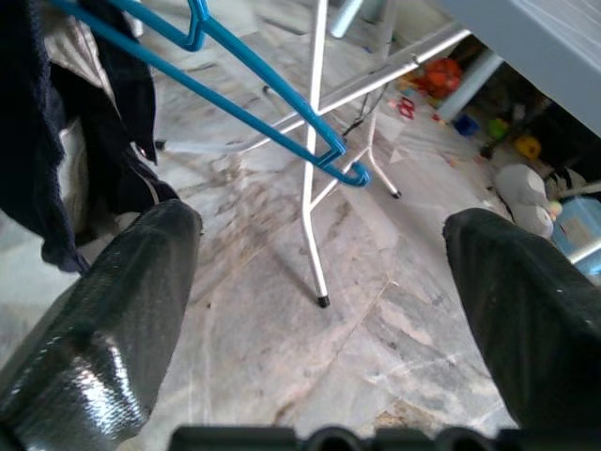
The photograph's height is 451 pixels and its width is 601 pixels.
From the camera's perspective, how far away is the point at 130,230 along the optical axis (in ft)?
0.254

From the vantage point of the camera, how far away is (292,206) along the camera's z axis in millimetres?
1121

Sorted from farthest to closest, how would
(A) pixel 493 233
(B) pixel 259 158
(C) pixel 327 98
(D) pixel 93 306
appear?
1. (B) pixel 259 158
2. (C) pixel 327 98
3. (A) pixel 493 233
4. (D) pixel 93 306

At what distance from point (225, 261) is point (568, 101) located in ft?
2.451

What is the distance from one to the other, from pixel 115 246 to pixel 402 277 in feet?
3.754

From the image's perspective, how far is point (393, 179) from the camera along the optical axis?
4.638 feet

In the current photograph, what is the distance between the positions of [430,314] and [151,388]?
1.154 meters

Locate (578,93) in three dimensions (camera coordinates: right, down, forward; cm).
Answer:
(27.9, -12.8, 37.9)

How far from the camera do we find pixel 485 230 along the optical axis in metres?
0.084

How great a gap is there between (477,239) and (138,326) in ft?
0.232

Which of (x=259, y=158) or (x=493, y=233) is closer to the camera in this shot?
(x=493, y=233)

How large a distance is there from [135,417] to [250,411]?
2.625ft

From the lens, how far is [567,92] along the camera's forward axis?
38.5 cm

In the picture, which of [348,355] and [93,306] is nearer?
[93,306]

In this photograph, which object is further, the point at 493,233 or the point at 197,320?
the point at 197,320

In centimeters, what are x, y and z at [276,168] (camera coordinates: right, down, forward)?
(-7.3, -16.3, 118.1)

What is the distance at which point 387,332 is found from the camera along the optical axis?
1.019m

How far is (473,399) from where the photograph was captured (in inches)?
40.29

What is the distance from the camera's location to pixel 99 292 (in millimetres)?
60

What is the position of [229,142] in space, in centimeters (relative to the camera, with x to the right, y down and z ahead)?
(-21.4, -24.0, 115.6)

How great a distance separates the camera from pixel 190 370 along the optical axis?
0.776 meters

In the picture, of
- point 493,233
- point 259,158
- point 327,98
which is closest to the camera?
point 493,233

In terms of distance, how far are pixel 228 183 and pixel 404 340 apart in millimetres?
645
